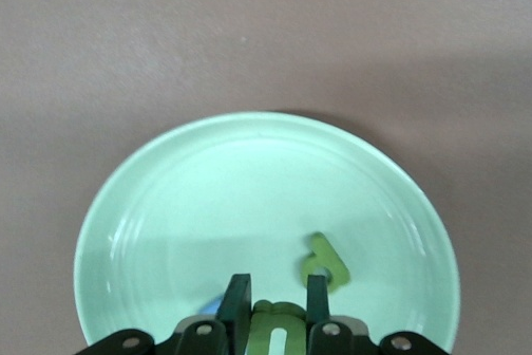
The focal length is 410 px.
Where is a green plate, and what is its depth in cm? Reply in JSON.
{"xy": [226, 195], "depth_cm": 22.2}
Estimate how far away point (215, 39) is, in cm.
21.1
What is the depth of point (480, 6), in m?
0.200
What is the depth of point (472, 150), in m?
0.214
